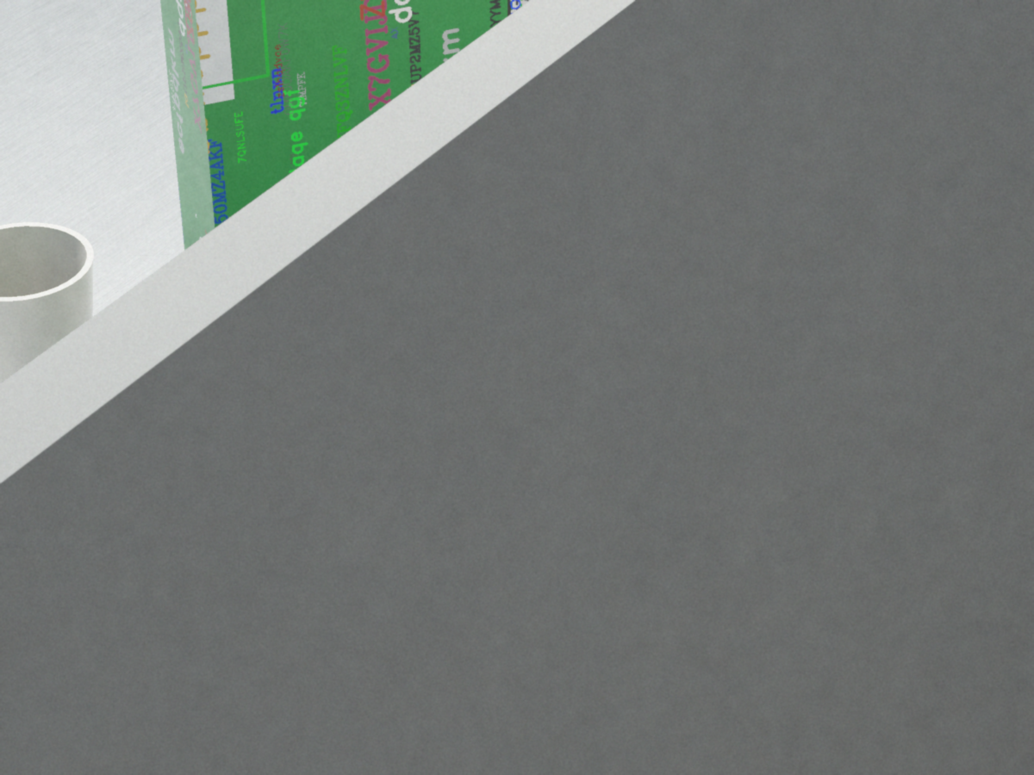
In this image, the point at 13,301 is behind the point at 344,47 by roughly 23.6 cm.
The image puts the point at 335,111 at a depth of 100.5 cm.
Measured point to point, the point at 895,452 and the point at 344,47 are 27.2 cm apart.
From where the picture was taken, the point at 68,209 is about 148.0 cm away.
